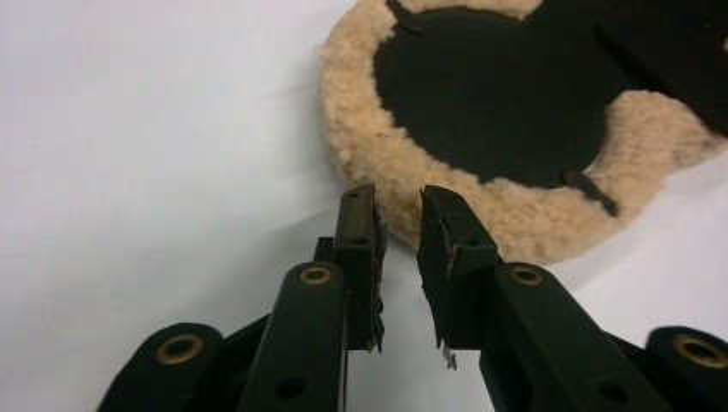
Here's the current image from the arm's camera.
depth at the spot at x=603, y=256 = 140 millimeters
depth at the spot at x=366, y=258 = 74 millimeters
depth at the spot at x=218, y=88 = 154 millimeters
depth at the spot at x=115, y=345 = 107 millimeters
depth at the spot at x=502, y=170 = 119 millimeters
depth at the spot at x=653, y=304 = 133 millimeters
